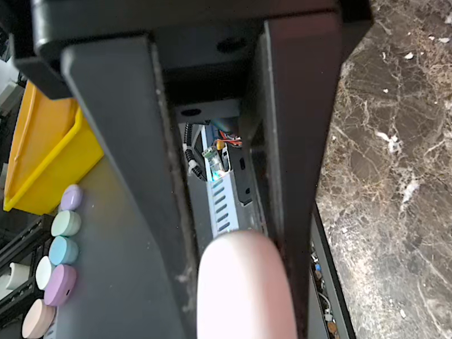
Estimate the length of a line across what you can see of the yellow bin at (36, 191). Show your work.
True span ≈ 15.3 cm
Edge pixels: (11, 145), (97, 160)
Apparent span = sqrt((97 - 11)^2 + (160 - 145)^2) = 87 px
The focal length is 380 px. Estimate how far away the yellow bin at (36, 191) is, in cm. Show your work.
Distance = focal length * true span / apparent span = 380 * 15.3 / 87 = 66.8 cm
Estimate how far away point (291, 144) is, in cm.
9.4
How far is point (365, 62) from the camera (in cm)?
38.9
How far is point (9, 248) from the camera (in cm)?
75.2
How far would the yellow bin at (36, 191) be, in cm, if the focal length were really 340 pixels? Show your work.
Distance = focal length * true span / apparent span = 340 * 15.3 / 87 = 59.8 cm
